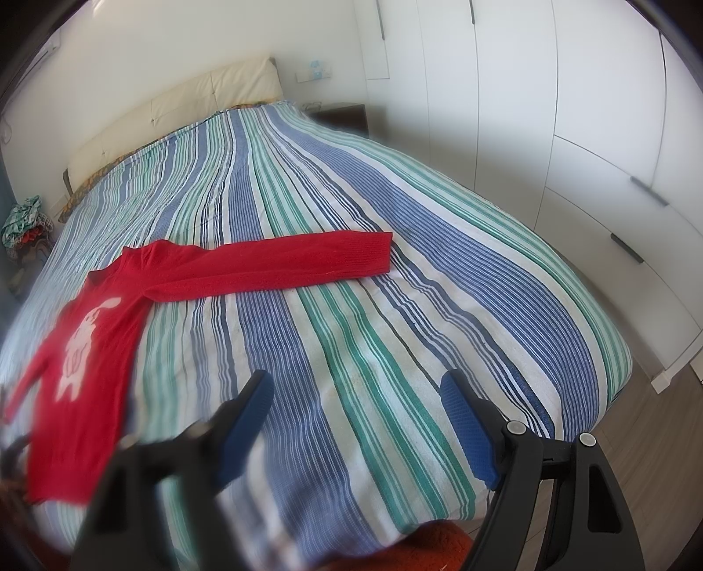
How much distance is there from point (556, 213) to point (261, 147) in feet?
3.56

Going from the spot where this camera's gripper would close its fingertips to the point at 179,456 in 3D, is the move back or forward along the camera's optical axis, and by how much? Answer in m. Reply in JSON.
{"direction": "back", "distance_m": 0.076}

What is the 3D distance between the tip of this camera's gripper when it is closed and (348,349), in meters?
0.09

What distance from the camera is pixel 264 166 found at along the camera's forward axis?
59.1 cm

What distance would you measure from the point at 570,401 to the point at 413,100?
1626mm

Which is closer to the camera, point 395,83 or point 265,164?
point 265,164

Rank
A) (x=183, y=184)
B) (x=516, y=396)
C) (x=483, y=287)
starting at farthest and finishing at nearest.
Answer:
(x=183, y=184)
(x=483, y=287)
(x=516, y=396)

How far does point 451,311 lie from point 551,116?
91.1 centimetres

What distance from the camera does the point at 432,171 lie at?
375 mm

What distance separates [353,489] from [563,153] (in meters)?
1.02

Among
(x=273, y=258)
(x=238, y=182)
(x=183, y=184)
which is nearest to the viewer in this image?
(x=273, y=258)

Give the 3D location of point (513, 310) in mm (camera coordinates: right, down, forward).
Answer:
(127, 7, 192)

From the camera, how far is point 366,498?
0.415 feet

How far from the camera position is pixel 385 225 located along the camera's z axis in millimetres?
330

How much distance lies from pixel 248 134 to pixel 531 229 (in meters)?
1.34

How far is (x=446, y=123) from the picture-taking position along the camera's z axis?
1074 mm

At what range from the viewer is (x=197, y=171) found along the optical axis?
2.713ft

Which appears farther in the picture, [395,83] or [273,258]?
[395,83]

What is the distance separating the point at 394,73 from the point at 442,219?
158.7 centimetres

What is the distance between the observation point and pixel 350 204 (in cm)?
37.4

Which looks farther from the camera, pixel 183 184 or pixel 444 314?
pixel 183 184

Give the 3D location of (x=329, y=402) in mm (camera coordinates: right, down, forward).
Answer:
(-20, 74, 188)

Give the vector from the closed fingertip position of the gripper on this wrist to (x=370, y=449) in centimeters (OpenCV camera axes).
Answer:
(0.8, 5.7, 2.3)

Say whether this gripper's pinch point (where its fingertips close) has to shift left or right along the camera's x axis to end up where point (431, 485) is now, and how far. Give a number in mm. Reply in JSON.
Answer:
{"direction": "right", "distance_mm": 42}

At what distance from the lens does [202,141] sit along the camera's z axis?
1055 millimetres

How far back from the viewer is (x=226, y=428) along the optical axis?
68 mm

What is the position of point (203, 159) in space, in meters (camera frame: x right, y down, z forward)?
(-0.683, -0.632, 0.936)
